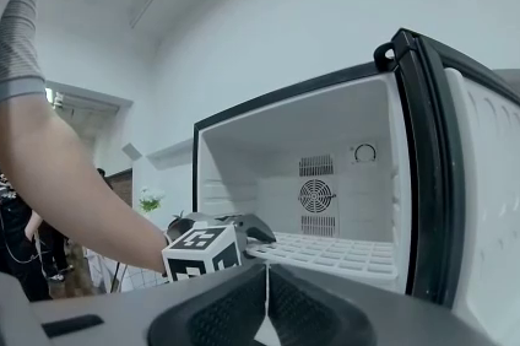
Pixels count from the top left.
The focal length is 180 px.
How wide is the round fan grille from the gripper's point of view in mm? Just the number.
84
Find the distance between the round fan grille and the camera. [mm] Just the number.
454
